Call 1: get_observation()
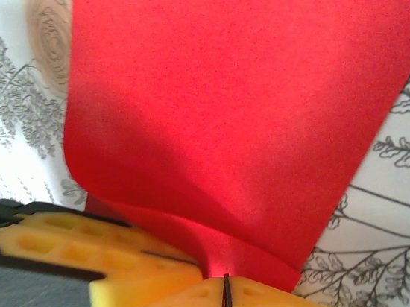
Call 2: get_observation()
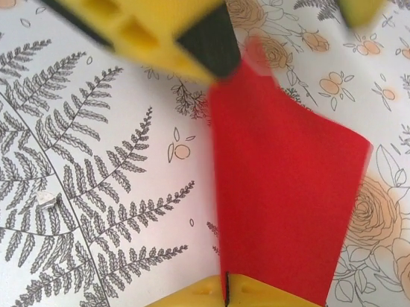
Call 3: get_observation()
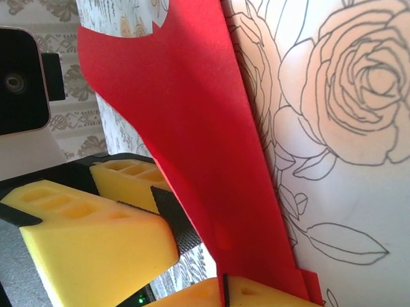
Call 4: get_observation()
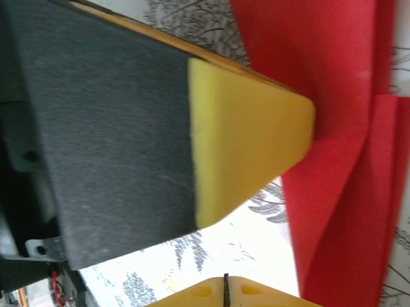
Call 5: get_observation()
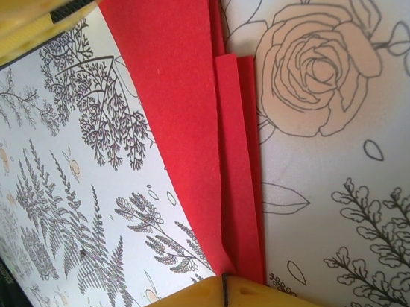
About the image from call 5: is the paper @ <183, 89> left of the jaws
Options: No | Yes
Yes
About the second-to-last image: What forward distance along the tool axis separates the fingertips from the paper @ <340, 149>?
0.007 m.
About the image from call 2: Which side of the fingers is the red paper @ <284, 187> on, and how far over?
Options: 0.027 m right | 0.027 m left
0.027 m right
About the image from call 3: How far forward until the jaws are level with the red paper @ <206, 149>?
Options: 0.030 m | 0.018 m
0.018 m
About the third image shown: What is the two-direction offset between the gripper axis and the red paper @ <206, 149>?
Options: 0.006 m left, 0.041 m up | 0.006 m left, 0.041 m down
0.006 m left, 0.041 m up
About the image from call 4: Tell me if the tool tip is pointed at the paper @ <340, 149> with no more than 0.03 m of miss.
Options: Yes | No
No
